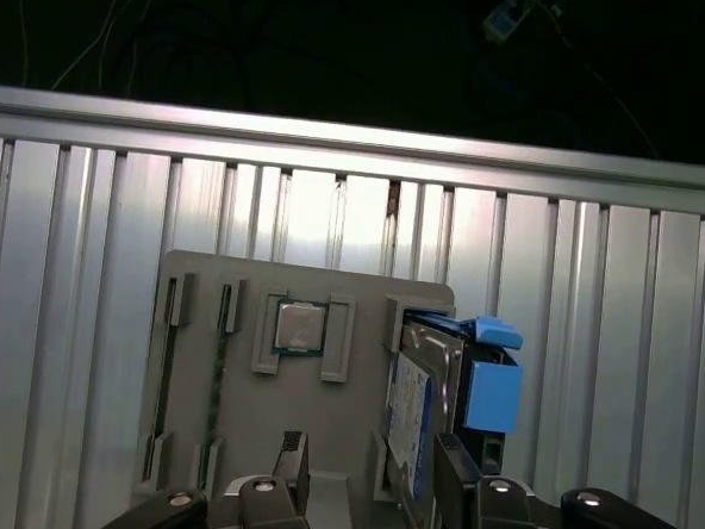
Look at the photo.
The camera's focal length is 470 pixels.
need distance the disk at (423, 423) to the thin green memory stick at (217, 387)
Measure in centimeters.
Answer: 16 centimetres
Distance of the thin green memory stick at (217, 387) from the lens (centimeters)?
Answer: 32 centimetres
What is the depth value of the disk at (423, 423) (centimeters)?
Answer: 22 centimetres
Who's farther from the camera here, the square metal-topped processor chip at (299, 327) or the smooth blue plastic rail at (491, 387)?
Answer: the square metal-topped processor chip
Is point (119, 5) nearer the camera than point (239, 468), or is it the reverse?
Answer: point (239, 468)
Nearer to camera: point (569, 176), or point (353, 103)?
Answer: point (569, 176)
which one is more distant point (599, 467) or point (415, 109)
Answer: point (415, 109)
how far is the square metal-topped processor chip at (299, 327) from the smooth blue plastic rail at (491, 387) in real life
Measure in centimeters.
Answer: 17 centimetres
